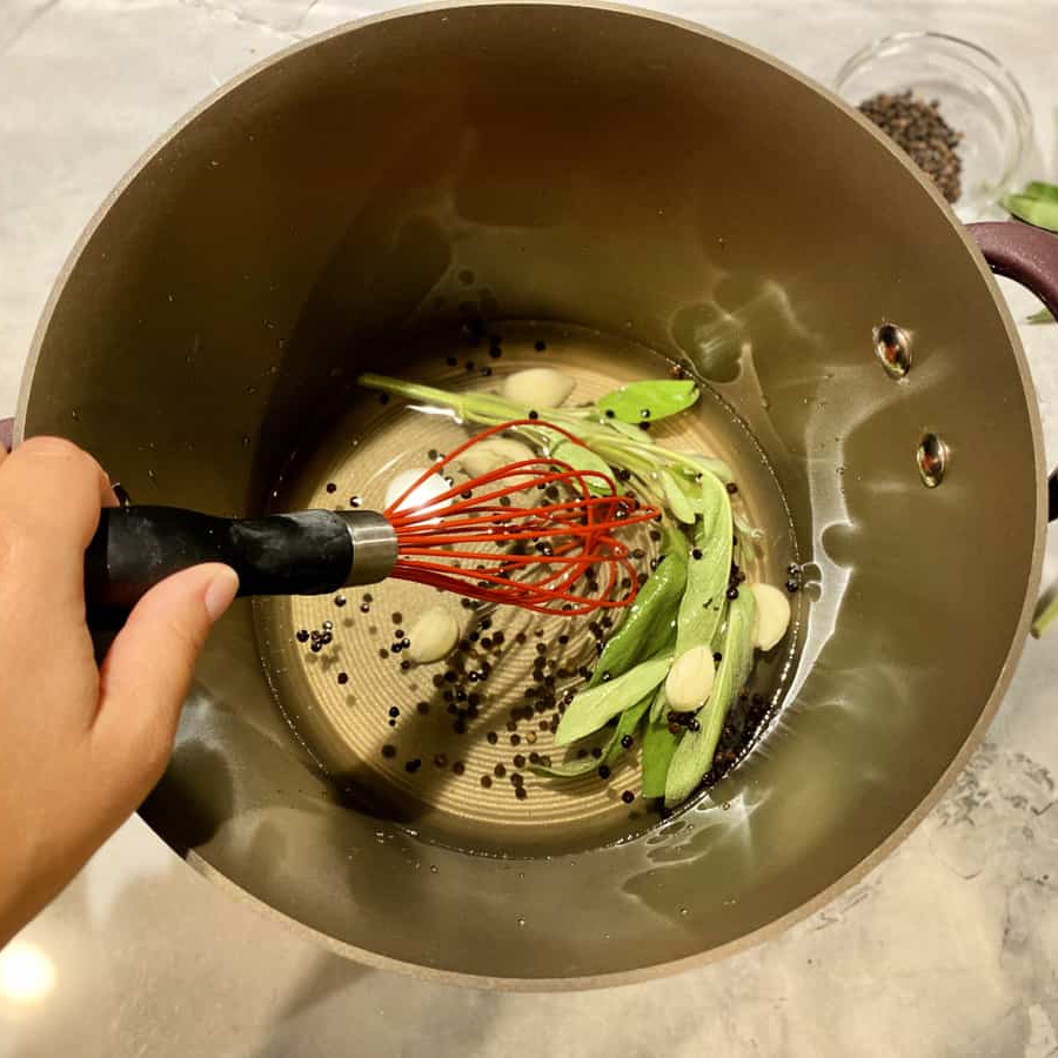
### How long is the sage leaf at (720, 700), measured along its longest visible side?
0.08 m.

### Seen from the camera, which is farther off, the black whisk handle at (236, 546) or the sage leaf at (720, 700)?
The sage leaf.

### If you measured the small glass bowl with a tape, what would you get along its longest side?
0.08 m.

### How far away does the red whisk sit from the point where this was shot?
0.43 m.

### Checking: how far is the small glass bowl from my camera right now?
0.56 m.

